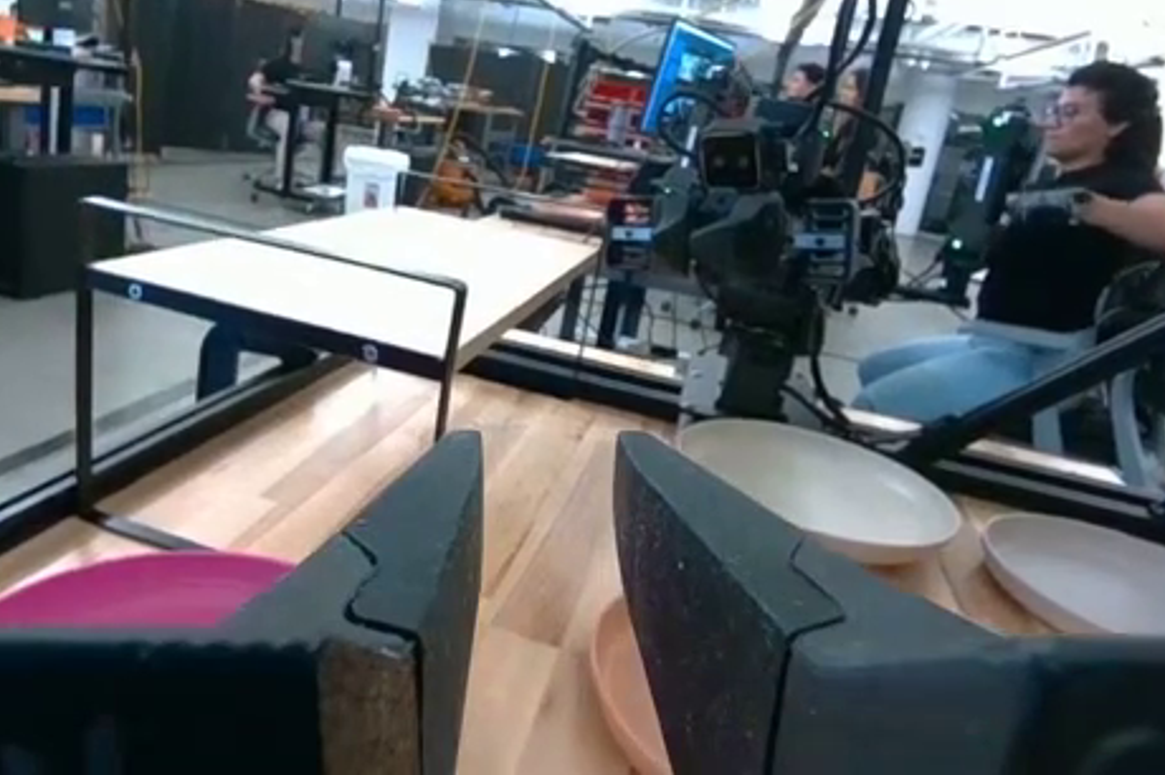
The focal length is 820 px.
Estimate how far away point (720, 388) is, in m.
0.731
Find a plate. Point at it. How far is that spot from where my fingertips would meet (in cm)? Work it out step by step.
Where the fingertips would meet: at (560, 469), depth ≈ 11.0 cm
Plate: at (842, 492), depth ≈ 61.8 cm
Ahead = object depth - fingertip depth = 61.8 - 11.0 = 50.8 cm
Right of the fingertips ≈ 26.0 cm
Down from the fingertips ≈ 10.7 cm
Distance = √(ahead² + right² + down²) = √(50.8² + 26.0² + 10.7²) = 58.1 cm
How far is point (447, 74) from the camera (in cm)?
462.5
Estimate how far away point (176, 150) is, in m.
4.765
